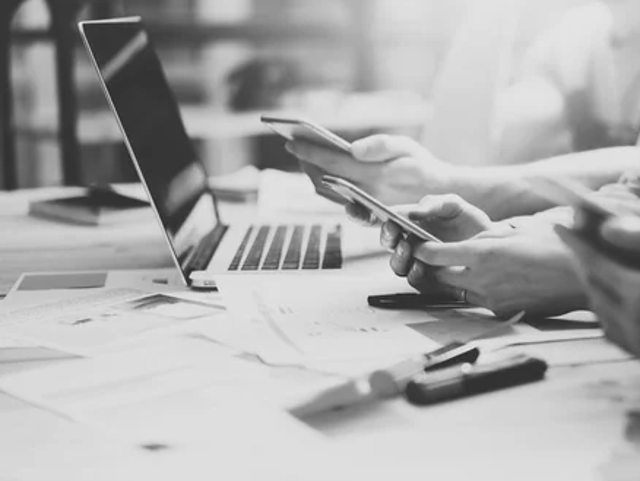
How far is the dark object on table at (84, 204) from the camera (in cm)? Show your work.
Edge pixels: (28, 211), (151, 204)
True size across the line of sight: about 19.8 cm
Size in pixels = sqrt((151 - 28)^2 + (211 - 204)^2) = 123 px
Focal length: about 950 px
Depth = focal length * true size / size in pixels = 950 * 19.8 / 123 = 152.9 cm
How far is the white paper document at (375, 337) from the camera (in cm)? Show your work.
Edge pixels: (236, 319), (515, 331)
True size across the line of sight: about 27.9 cm
Size in pixels = sqrt((515 - 236)^2 + (331 - 319)^2) = 279 px
Depth = focal length * true size / size in pixels = 950 * 27.9 / 279 = 95.0 cm
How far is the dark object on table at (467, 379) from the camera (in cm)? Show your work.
Edge pixels: (404, 395), (546, 362)
True size across the line of sight: about 11.6 cm
Size in pixels = sqrt((546 - 404)^2 + (395 - 362)^2) = 146 px
Depth = focal length * true size / size in pixels = 950 * 11.6 / 146 = 75.5 cm
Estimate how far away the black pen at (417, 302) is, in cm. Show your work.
Edge pixels: (367, 300), (465, 301)
True size across the line of sight: about 10.5 cm
Size in pixels = sqrt((465 - 367)^2 + (301 - 300)^2) = 98 px
Depth = focal length * true size / size in pixels = 950 * 10.5 / 98 = 101.8 cm
